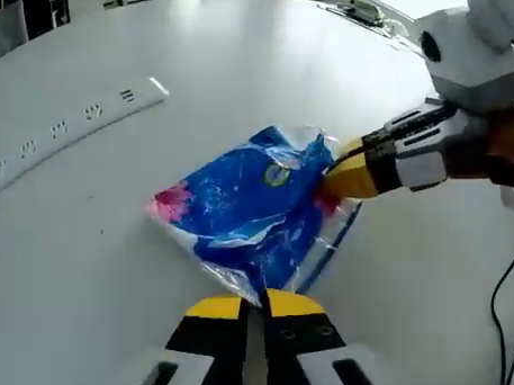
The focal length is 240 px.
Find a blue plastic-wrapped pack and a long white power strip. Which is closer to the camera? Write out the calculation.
Blue plastic-wrapped pack: pixel (250, 214), depth: about 13.7 cm
Long white power strip: pixel (144, 92), depth: about 22.3 cm
Compare the depths: 13.7 < 22.3
Answer: blue plastic-wrapped pack
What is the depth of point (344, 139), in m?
0.24
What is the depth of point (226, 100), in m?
0.24
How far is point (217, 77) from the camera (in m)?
0.26
